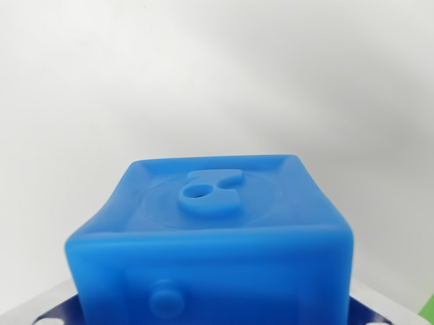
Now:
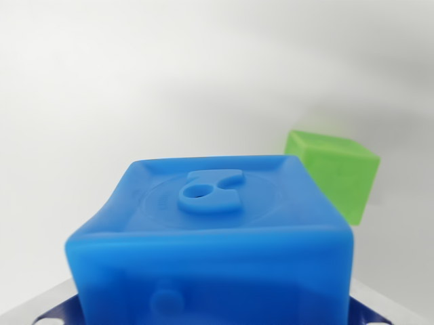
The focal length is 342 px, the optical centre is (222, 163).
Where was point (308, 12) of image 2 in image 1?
out of view
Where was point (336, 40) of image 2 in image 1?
out of view
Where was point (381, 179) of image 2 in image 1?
out of view
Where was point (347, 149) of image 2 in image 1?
out of view
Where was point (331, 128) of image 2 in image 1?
out of view
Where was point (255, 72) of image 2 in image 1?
out of view
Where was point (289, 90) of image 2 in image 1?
out of view
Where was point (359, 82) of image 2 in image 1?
out of view
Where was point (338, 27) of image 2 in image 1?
out of view
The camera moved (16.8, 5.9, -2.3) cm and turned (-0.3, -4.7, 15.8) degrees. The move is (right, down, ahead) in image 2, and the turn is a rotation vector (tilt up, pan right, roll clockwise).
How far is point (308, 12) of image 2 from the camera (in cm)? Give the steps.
Same point in image 1: out of view, so can't triangulate
Estimated depth: about 26.2 cm
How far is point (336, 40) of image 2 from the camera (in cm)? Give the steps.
Same point in image 1: out of view, so can't triangulate
Estimated depth: about 26.8 cm
